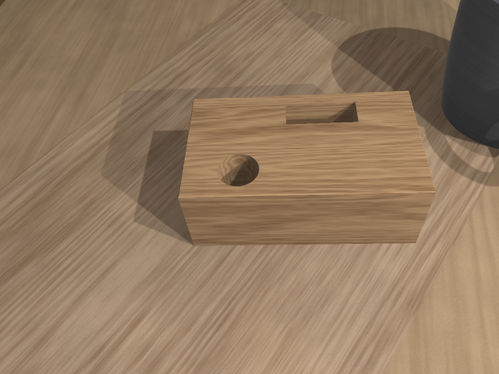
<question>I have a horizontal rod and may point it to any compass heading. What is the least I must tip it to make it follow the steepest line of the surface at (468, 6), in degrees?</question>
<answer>90 deg</answer>
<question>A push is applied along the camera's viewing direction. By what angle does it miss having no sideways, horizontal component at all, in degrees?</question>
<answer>38 deg</answer>
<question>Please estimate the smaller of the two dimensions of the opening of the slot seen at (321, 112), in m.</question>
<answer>0.017 m</answer>
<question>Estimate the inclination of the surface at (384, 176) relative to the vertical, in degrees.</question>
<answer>90 deg</answer>
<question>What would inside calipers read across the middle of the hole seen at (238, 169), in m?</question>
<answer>0.023 m</answer>
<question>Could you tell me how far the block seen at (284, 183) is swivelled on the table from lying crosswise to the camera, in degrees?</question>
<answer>2 deg</answer>
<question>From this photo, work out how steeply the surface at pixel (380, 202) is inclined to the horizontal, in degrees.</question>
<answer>90 deg</answer>
